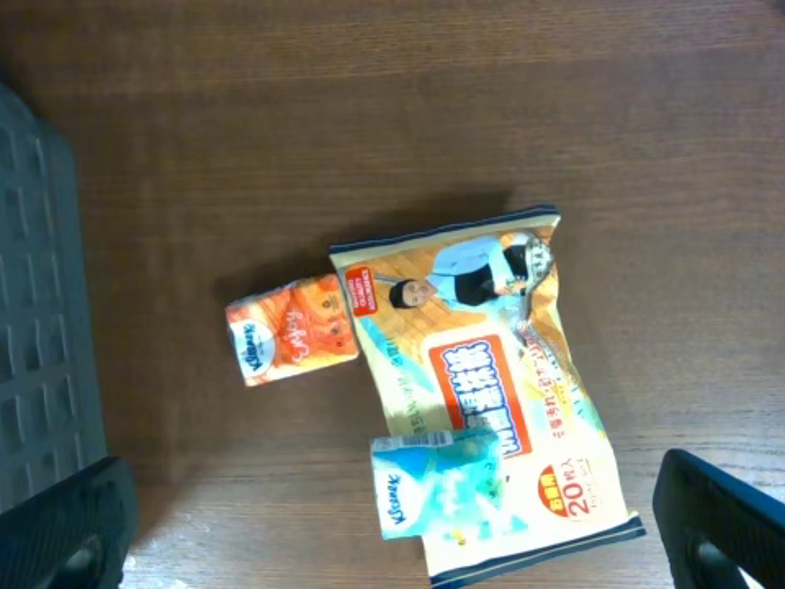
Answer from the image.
Does the small teal-green plastic packet located at (x=435, y=468) have a width larger than 10 centimeters? Write 1 for yes and 0 for no.
0
How far should the small teal-green plastic packet located at (x=435, y=468) move left/right, up/down and forward/back, in the camera's frame, to reach where the yellow packet located at (x=450, y=287) is?
Right: 0.9 centimeters, up: 10.1 centimeters, forward: 0.7 centimeters.
